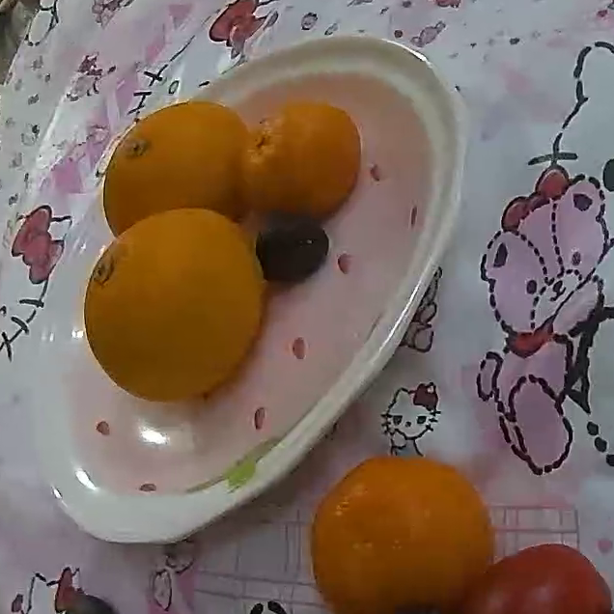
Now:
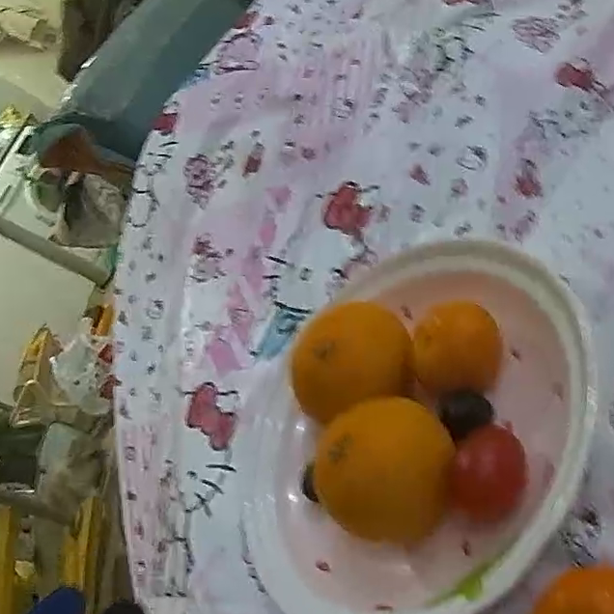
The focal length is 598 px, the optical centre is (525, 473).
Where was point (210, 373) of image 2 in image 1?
[50, 195]
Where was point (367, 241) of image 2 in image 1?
[247, 51]
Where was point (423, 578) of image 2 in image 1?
[201, 454]
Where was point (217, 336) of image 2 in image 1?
[68, 155]
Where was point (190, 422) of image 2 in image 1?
[15, 249]
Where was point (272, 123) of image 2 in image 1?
out of view
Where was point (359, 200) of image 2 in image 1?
[255, 11]
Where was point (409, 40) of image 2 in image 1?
out of view
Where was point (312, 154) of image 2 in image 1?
out of view
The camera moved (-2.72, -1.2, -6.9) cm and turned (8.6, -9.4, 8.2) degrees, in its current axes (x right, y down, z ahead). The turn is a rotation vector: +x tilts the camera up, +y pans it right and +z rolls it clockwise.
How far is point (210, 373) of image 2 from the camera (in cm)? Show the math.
In image 1: (50, 195)
Lens distortion: too large to triangulate
Depth ≈ 34.2 cm
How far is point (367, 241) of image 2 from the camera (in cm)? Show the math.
In image 1: (247, 51)
Lens distortion: too large to triangulate
Depth ≈ 32.6 cm
